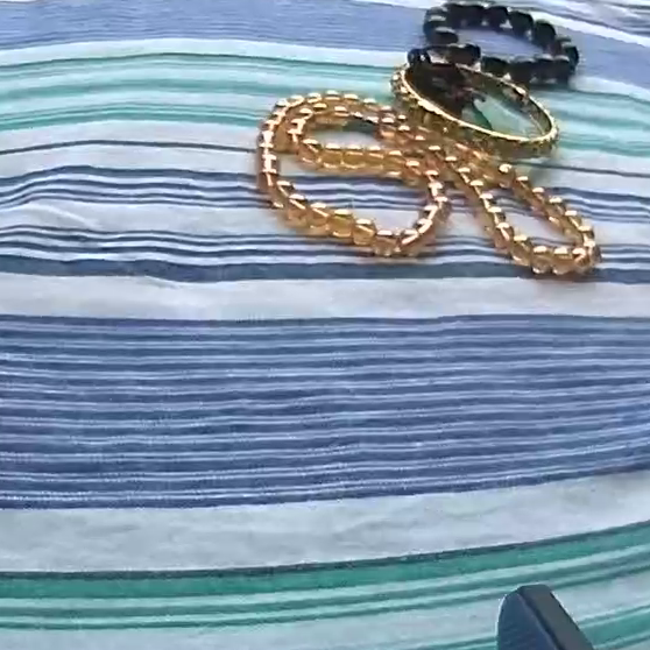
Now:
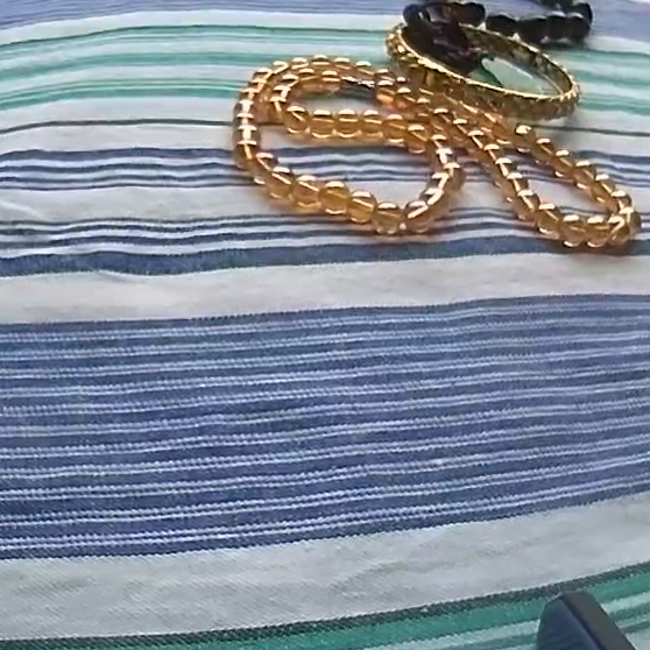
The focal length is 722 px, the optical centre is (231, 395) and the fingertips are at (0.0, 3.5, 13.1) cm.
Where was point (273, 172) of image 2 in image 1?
[290, 198]
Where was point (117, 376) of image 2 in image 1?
[161, 365]
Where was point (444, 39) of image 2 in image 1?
[442, 79]
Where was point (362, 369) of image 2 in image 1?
[360, 368]
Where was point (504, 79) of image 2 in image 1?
[493, 120]
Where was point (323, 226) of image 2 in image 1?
[330, 247]
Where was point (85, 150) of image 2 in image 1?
[129, 169]
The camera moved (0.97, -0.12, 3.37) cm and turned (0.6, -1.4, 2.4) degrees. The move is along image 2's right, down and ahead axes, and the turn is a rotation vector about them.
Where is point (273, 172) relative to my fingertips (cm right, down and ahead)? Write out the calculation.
Match in image 1: (290, 198)
Lens distortion: small
Corrected for the turn = (290, 198) rotated by (-0.6, 1.4, -2.4) degrees = (299, 203)
Parallax in y = 203 - 172 = 31 px
Pixels from centre = 203 - 395 = -192 px
Depth = (focal length * move down - pixels from centre * move ahead) / parallax = (722 * (-0.12) - (-192) * 3.37) / 31 = (-86.64 - (-647.04)) / 31 = 560.4 / 31 = 18.1 cm
Right of the camera: about 1.1 cm
Down from the camera: about -5.8 cm
From the fingertips = (right, down, depth) - fingertips = (1.1, -5.8, 18.1) - (0.0, 3.5, 13.1) = (1.1, -9.3, 5.0) cm
Between the fingers? no
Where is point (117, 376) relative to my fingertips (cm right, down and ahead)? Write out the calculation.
Match in image 1: (161, 365)
Lens distortion: small
Corrected for the turn = (161, 365) rotated by (-0.6, 1.4, -2.4) degrees = (178, 375)
Parallax in x = 178 - 117 = 61 px
Pixels from centre = 178 - 231 = -53 px
Depth = (focal length * move right - pixels from centre * move ahead) / parallax = (722 * 0.97 - (-53) * 3.37) / 61 = (700.34 - (-178.61)) / 61 = 878.95 / 61 = 14.4 cm
Right of the camera = (x - centre x) * depth / focal length = (117 - 231) * 14.4 / 722 = -2.3 cm
Down from the camera = (y - centre y) * depth / focal length = (376 - 395) * 14.4 / 722 = -0.4 cm
From the fingertips = (right, down, depth) - fingertips = (-2.3, -0.4, 14.4) - (0.0, 3.5, 13.1) = (-2.3, -3.9, 1.3) cm
Between the fingers? no
